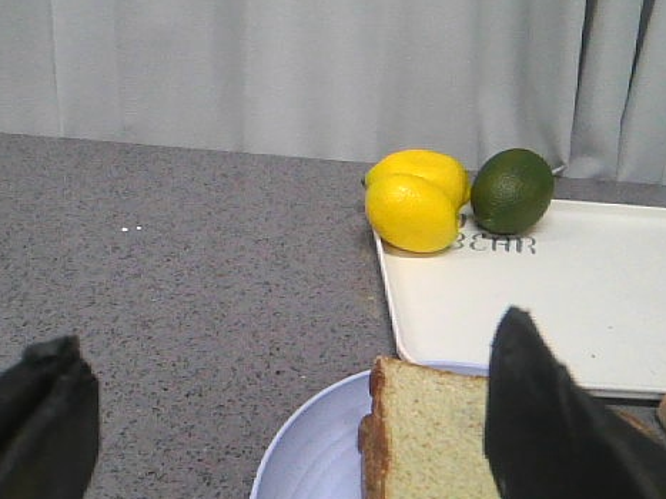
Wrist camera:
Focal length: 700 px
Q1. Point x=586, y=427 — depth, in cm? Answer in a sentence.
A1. The estimated depth of point x=586, y=427 from the camera is 8.6 cm.

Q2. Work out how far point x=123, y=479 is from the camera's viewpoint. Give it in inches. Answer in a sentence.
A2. Along the camera's viewing axis, point x=123, y=479 is 13.8 in out.

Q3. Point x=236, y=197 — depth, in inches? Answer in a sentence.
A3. Point x=236, y=197 sits 24.9 in from the camera.

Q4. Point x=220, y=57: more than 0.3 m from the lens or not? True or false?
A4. True.

